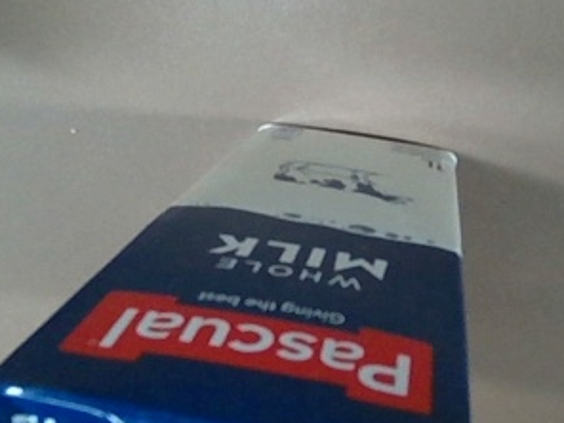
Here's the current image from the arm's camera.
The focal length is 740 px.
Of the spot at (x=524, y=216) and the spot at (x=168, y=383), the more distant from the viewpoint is the spot at (x=524, y=216).
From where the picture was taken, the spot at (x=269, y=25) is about 0.272 meters away.
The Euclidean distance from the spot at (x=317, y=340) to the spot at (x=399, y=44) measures 0.168 meters.
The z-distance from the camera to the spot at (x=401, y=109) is 0.272 meters.
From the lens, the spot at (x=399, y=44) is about 0.265 meters away.
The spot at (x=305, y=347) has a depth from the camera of 0.121 meters.
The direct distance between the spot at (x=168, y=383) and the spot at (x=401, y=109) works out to 0.183 meters.
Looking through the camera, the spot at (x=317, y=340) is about 0.123 meters away.
